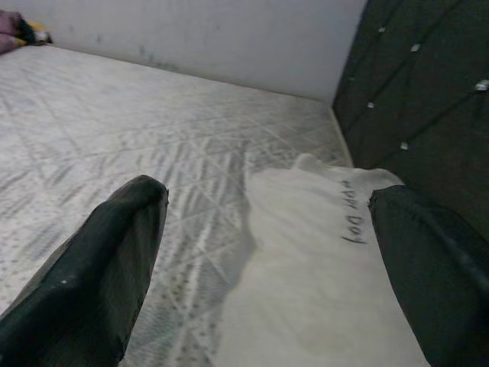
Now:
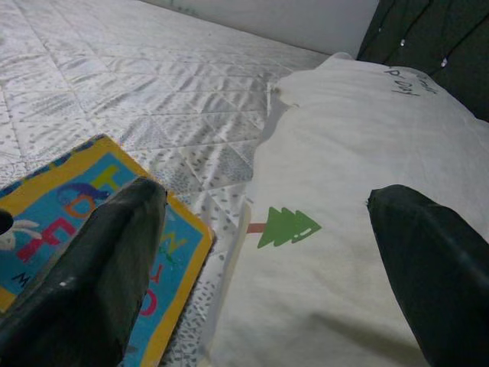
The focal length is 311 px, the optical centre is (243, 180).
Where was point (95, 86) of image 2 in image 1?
[81, 203]
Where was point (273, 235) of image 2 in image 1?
out of view
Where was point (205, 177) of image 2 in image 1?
[185, 307]
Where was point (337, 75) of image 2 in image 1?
[298, 199]
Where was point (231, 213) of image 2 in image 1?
[209, 350]
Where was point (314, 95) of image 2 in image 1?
[275, 235]
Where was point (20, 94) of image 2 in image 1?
[11, 235]
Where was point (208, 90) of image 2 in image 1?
[187, 183]
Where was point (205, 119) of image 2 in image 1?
[184, 228]
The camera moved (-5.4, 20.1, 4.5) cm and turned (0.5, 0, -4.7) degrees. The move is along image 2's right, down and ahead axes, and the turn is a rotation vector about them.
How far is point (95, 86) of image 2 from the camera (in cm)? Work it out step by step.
Match in image 1: (81, 203)
Lens distortion: small
With the camera's turn undone = (81, 203) rotated by (-0.5, 0, 4.7) degrees = (79, 192)
Shift in y = 192 − 86 = 106 px
Pixels from centre = 192 − 180 = 12 px
Depth = (focal length × move down − pixels from centre × move ahead) / shift = (311 × 20.1 − 12 × 4.5) / 106 = (6251.1 − 54) / 106 = 6197.1 / 106 = 58.5 cm
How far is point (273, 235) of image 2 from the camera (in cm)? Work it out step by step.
Match in image 1: out of view, so can't triangulate
Depth by eye ≈ 23.3 cm
